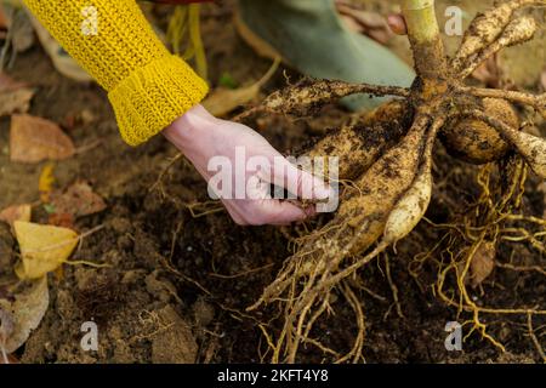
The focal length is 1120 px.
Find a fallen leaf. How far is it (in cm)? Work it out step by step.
Pixel: (235, 96)
Edge pixels: (206, 109), (278, 67)
Apparent span = √((278 − 206)² + (109 − 67)²) = 83 px
Real span ≈ 7.8 cm
Depth = focal length × real span ÷ apparent span = 1120 × 7.8 ÷ 83 = 105.3 cm
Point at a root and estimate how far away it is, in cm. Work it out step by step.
Pixel: (318, 96)
Edge pixels: (237, 118), (407, 89)
Apparent span = √((407 − 237)² + (118 − 89)²) = 172 px
Real span ≈ 13.5 cm
Depth = focal length × real span ÷ apparent span = 1120 × 13.5 ÷ 172 = 87.9 cm
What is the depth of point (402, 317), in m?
0.896
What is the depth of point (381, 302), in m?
0.907
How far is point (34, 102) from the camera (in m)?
1.095
